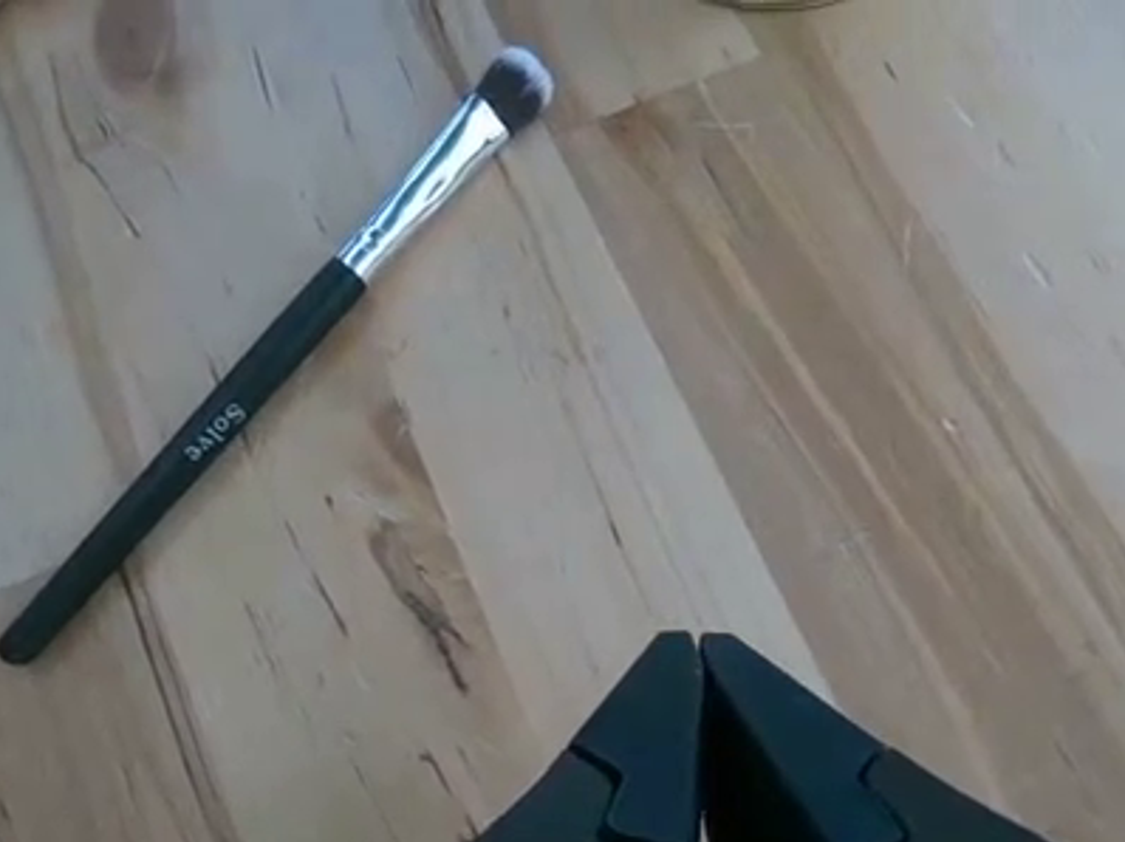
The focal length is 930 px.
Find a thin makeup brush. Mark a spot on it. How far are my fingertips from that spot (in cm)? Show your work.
Where the fingertips would meet: at (709, 670), depth ≈ 10.9 cm
Thin makeup brush: at (513, 94), depth ≈ 17.0 cm
Forward = object depth − fingertip depth = 17.0 − 10.9 = 6.1 cm
Right of the fingertips ≈ -3.0 cm
Down from the fingertips ≈ -9.6 cm
Straight-line distance = √(forward² + right² + down²) = √(6.1² + (-3.0)² + (-9.6)²) = 11.8 cm
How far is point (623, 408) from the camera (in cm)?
15.7
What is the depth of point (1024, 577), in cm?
14.6
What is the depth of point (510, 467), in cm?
15.4
